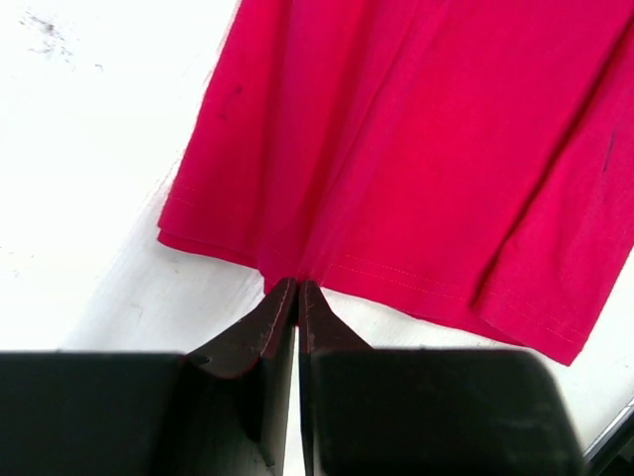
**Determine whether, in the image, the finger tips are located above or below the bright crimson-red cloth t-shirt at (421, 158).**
below

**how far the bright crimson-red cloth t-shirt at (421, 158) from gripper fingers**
around 9.6 cm

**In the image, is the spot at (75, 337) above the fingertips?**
no

